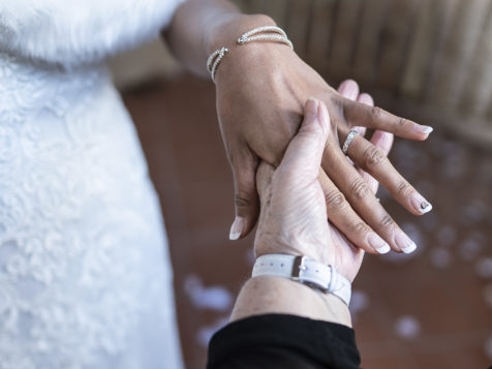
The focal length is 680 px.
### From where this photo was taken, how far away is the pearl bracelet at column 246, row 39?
~0.477 m

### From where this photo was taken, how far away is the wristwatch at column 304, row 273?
~0.399 m

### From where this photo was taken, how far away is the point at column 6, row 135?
~0.430 m

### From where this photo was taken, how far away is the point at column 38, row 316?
~0.488 m

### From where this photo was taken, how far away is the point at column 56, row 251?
~0.483 m

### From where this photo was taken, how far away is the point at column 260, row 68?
~0.479 m

